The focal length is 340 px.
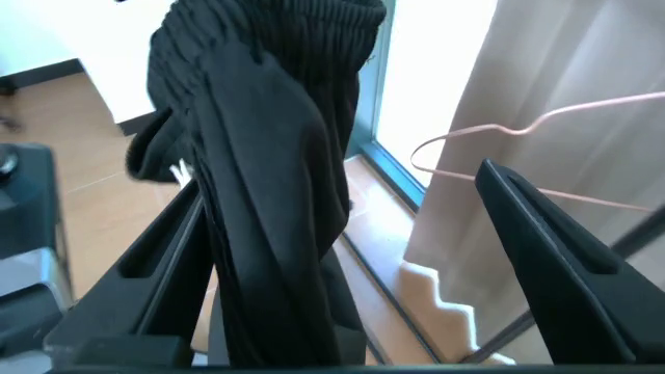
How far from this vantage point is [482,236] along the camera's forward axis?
2.965 ft

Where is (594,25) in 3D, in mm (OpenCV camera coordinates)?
(404, -248, 499)

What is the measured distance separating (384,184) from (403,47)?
0.655 m

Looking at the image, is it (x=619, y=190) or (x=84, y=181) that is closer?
(x=619, y=190)

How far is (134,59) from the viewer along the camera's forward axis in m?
1.629

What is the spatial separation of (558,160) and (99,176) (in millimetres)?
1889

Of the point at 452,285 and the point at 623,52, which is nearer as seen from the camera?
the point at 623,52

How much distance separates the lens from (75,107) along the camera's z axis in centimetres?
198.6

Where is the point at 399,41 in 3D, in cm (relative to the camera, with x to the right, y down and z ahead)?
(26.8, -56.4, 127.1)

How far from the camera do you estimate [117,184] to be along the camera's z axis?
1.619 m

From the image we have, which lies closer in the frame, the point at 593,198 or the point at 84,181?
the point at 593,198

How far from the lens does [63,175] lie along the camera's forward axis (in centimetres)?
164.4

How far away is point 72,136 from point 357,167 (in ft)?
5.198

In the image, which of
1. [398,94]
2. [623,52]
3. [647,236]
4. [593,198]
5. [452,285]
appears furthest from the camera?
[398,94]

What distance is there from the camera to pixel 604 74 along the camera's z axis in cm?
52.7

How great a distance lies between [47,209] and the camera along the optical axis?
0.444 metres

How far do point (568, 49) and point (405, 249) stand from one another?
88.9 centimetres

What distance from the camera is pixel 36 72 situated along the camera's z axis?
2.037 meters

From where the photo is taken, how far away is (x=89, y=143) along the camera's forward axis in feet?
5.885

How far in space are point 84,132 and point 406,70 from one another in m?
1.770

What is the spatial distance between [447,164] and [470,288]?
48.5 centimetres

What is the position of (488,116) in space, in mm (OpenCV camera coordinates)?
(371, -166, 772)

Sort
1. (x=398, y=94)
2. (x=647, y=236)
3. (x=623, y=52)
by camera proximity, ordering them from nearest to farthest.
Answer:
(x=647, y=236), (x=623, y=52), (x=398, y=94)
